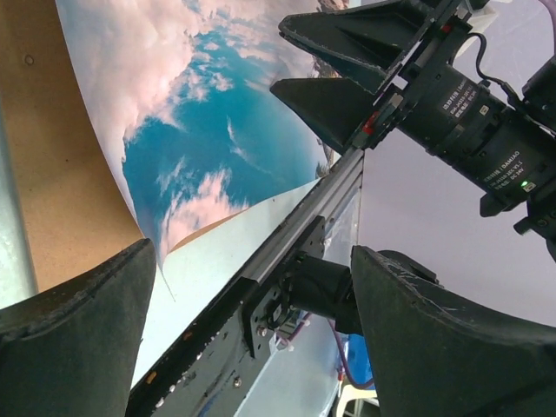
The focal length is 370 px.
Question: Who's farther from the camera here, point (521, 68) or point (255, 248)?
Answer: point (521, 68)

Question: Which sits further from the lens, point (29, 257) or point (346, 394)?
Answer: point (346, 394)

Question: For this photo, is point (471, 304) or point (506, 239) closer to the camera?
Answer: point (471, 304)

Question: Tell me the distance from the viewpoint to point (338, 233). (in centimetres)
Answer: ~59.6 cm

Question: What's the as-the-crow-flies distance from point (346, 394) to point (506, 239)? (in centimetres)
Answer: ~55.4 cm

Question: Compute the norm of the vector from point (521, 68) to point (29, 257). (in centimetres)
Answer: ~57.4 cm

